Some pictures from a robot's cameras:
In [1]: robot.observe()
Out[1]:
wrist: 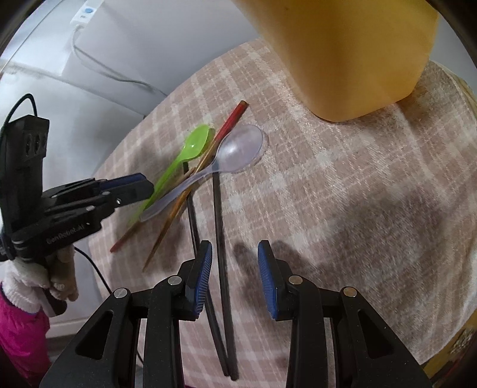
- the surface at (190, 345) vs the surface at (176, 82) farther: surface at (176, 82)
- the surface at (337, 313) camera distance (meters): 0.060
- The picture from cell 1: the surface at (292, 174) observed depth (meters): 0.134
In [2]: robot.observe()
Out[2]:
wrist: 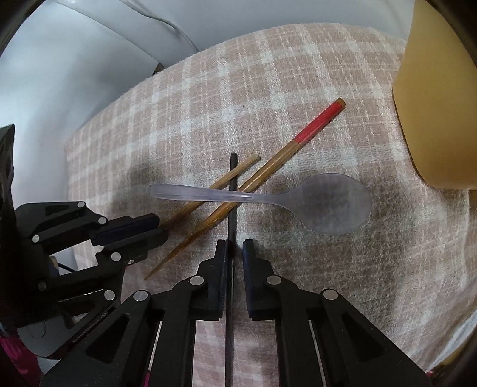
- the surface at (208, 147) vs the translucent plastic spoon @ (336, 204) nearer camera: translucent plastic spoon @ (336, 204)
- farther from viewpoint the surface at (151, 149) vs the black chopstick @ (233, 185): surface at (151, 149)
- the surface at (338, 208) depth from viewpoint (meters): 0.099
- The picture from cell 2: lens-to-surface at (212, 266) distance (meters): 0.092
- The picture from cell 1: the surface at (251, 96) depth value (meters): 0.158
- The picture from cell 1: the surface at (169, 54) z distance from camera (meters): 0.245
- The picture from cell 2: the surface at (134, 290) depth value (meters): 0.165
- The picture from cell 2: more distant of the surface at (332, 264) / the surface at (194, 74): surface at (194, 74)
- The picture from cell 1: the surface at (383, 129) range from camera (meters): 0.100
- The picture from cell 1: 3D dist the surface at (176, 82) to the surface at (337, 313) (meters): 0.454
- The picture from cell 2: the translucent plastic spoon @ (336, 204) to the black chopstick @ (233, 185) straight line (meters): 0.069
